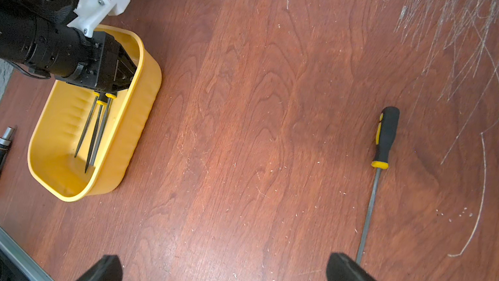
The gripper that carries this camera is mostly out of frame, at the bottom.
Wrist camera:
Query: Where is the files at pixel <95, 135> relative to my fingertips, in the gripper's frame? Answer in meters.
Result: left 0.233, then down 0.070, then forward 0.286
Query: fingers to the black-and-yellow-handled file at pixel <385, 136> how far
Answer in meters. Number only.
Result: 0.214
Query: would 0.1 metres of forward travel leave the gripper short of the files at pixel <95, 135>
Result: yes
